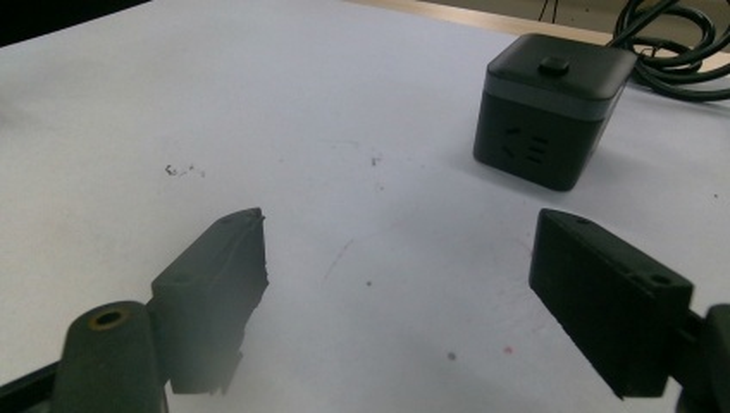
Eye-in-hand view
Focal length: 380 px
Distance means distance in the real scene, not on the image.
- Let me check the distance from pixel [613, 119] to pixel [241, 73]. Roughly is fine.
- Roughly 0.29 m
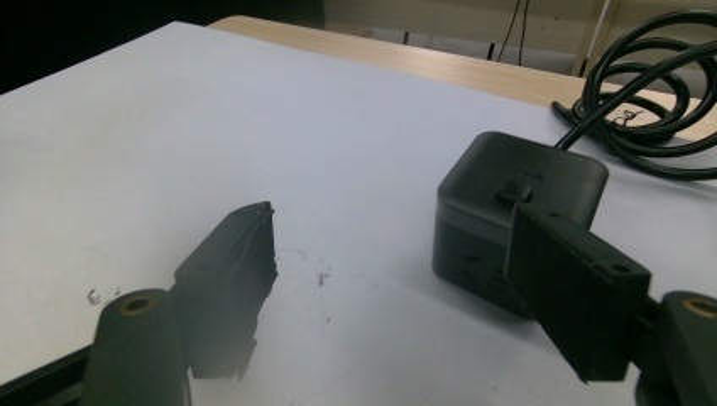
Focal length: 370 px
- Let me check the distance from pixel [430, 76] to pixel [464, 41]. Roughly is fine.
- Roughly 1.21 m
